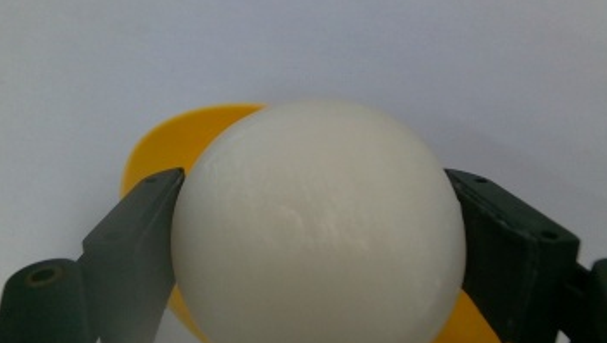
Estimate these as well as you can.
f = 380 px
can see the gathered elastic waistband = No.
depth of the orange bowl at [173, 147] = 12.8 cm.
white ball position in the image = [319, 238]
